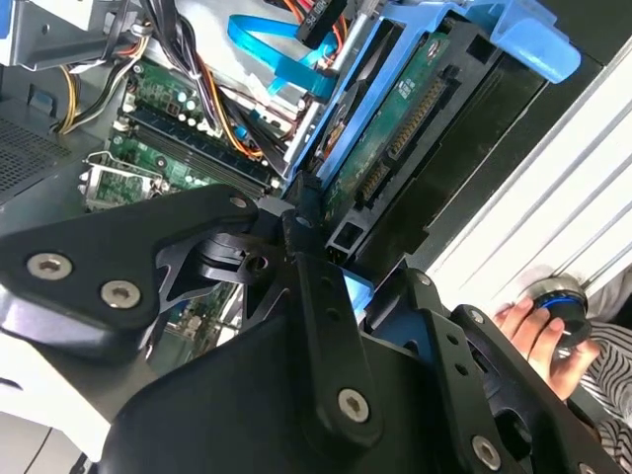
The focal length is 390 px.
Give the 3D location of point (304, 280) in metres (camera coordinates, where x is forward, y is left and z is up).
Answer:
(0.090, 0.002, -0.011)

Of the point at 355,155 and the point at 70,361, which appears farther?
the point at 355,155

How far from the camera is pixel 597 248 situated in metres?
0.41

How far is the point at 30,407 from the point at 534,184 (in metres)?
0.42

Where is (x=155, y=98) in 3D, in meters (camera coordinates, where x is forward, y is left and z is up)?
(0.345, 0.141, 0.121)

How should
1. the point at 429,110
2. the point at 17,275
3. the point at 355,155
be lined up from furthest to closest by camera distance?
the point at 355,155 → the point at 429,110 → the point at 17,275

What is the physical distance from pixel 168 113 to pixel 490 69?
30.9 centimetres

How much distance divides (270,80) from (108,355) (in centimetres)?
32.1

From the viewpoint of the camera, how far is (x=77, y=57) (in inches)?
9.58

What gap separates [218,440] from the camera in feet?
0.19

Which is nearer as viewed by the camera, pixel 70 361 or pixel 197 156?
pixel 70 361

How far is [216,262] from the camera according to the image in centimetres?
10.6

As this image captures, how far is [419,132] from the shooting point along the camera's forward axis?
0.359 ft

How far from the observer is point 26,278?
6.3 centimetres

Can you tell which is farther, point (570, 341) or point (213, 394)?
point (570, 341)

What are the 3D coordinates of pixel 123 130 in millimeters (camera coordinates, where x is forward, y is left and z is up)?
(348, 171, 92)

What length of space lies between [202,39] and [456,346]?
33.8cm

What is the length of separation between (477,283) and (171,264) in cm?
42.4

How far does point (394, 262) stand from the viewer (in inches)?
5.04

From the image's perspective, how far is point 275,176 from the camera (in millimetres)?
363

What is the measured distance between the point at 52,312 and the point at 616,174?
0.46 metres

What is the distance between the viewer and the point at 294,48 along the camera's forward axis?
1.086 feet

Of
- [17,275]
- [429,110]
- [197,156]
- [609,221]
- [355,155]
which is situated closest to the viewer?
[17,275]
